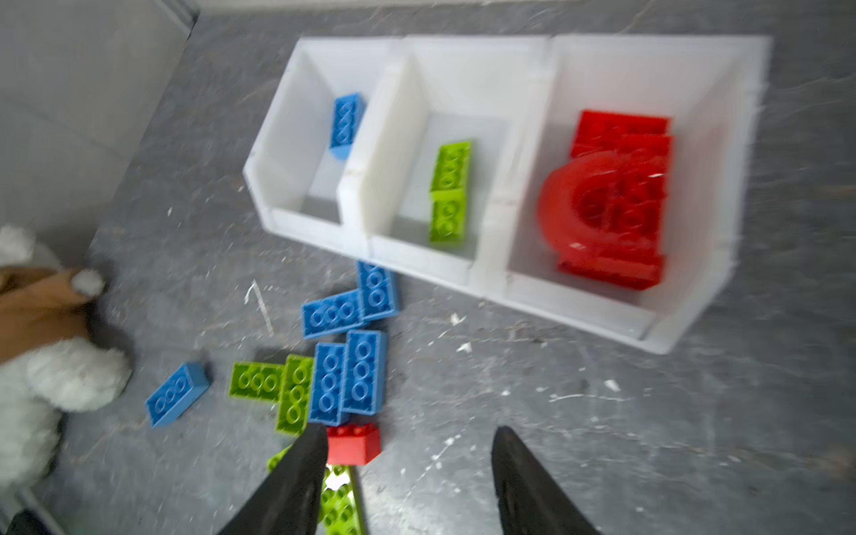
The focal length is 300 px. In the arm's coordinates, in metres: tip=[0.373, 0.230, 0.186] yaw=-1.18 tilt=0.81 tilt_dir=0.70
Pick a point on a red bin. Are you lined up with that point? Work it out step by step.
Red bin: at (716, 194)
Spot straight below the gripper: (467, 391)
Error right in the picture ≈ 0.153 m
Error up in the picture ≈ 0.104 m
Picture right, in the arm's axes = (cos(yaw), sin(yaw)) = (cos(-1.18), sin(-1.18)) = (0.381, -0.925)
Picture up, in the arm's axes = (-sin(yaw), cos(yaw)) = (0.925, 0.381)
Move = error right · picture right + error up · picture up = 0.153 · (0.381, -0.925) + 0.104 · (0.925, 0.381) = (0.154, -0.102) m
New position = tip + move = (0.373, 0.230) + (0.154, -0.102) = (0.527, 0.128) m
Length of the move = √(0.154² + (-0.102)²) = 0.185 m
Lined up (within 0.02 m)? 0.185 ≥ 0.02, so no
